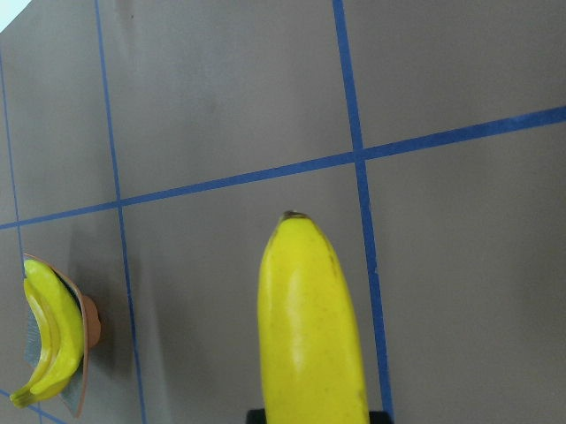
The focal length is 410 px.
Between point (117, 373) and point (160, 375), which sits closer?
point (160, 375)

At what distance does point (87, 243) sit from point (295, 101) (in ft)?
1.53

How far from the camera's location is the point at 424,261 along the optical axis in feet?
1.10

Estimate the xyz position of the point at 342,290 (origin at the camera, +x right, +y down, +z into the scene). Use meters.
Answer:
(0.022, 0.030, 0.153)

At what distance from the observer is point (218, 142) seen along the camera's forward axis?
1.547 feet

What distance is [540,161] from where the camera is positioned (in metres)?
0.28

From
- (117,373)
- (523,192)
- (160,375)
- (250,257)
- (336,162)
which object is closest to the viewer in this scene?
(523,192)

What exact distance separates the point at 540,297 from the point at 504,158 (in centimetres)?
10.1

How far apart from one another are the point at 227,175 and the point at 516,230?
294 mm

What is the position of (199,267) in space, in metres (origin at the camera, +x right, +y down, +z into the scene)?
(-0.104, 0.071, 0.508)

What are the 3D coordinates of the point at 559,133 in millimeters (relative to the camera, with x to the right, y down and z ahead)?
(185, -52, 272)

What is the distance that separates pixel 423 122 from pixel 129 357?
1.779ft

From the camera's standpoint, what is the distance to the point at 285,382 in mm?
138

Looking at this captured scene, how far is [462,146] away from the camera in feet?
1.02

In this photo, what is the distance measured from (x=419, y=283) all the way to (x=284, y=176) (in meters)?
0.17

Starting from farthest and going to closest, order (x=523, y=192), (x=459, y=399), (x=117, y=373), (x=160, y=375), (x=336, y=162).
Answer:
(x=117, y=373), (x=160, y=375), (x=336, y=162), (x=459, y=399), (x=523, y=192)

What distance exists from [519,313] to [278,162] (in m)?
0.25

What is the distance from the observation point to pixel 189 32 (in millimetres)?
488

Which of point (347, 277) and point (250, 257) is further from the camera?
point (250, 257)

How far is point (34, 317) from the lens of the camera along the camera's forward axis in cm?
69.5

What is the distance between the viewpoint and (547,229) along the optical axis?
28.0cm

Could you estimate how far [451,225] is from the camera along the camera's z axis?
1.047 feet

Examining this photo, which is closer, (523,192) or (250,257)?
(523,192)
